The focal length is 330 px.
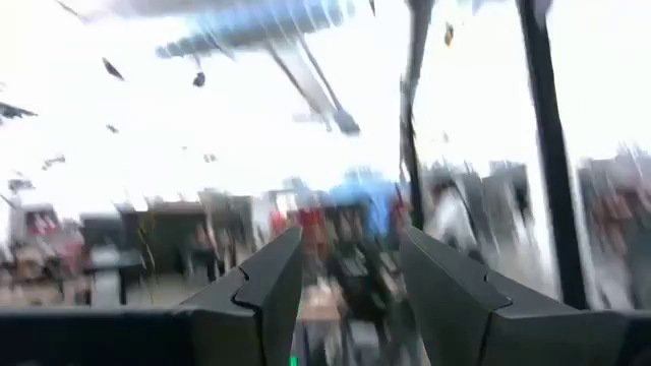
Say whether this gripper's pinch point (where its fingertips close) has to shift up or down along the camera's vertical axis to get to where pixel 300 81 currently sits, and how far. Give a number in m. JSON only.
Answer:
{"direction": "up", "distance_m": 1.186}

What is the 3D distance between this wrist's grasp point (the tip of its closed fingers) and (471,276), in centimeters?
4.3

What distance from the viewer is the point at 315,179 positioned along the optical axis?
3.993m

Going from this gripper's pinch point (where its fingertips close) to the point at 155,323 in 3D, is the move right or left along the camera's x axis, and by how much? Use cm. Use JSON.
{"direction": "left", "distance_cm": 2.8}

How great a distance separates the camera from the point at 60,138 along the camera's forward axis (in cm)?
333.7

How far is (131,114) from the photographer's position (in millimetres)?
3580

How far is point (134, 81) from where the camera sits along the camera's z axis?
346.5 centimetres

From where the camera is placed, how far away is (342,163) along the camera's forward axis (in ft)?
13.214

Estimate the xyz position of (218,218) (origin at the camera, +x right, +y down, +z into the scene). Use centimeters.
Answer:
(-130.1, 38.3, 390.7)

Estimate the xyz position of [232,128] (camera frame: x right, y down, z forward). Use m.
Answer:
(-1.117, -0.670, 3.854)

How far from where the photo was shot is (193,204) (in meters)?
3.839

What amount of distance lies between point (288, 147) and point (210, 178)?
99.1 centimetres

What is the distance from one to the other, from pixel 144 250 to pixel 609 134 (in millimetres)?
4397

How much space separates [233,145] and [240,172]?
1.058 feet

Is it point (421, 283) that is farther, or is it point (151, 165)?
point (151, 165)

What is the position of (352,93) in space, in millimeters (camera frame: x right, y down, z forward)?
(285, -1076, 3819)

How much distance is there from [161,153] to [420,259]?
162.29 inches

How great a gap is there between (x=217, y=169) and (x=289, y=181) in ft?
2.827

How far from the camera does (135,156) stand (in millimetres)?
3636

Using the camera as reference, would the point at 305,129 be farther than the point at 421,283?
Yes

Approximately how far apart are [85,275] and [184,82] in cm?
227.1

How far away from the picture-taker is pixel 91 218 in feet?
11.325

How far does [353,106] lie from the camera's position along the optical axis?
3876 millimetres

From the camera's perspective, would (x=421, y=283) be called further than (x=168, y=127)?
No

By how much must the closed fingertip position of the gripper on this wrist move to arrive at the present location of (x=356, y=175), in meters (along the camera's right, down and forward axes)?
(0.338, -0.146, 3.907)
